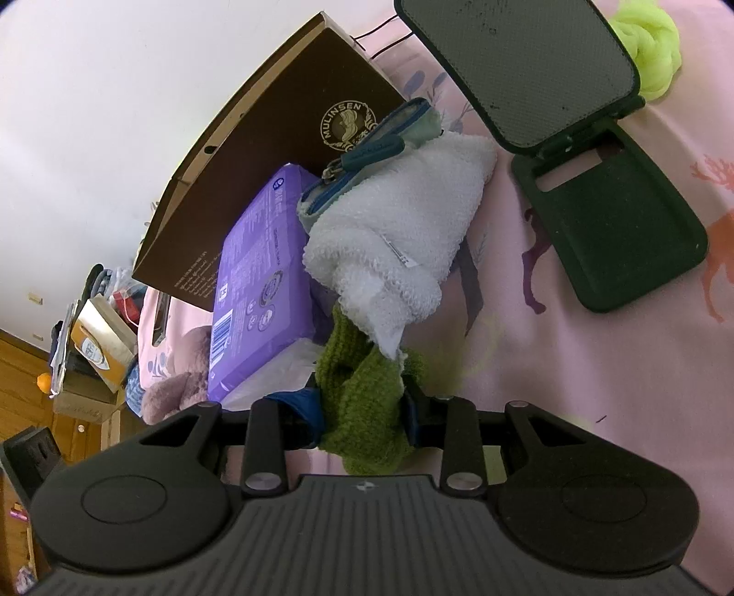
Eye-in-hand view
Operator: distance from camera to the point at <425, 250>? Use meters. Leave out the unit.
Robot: 0.144
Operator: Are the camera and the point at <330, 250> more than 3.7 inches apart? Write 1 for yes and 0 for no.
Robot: 1
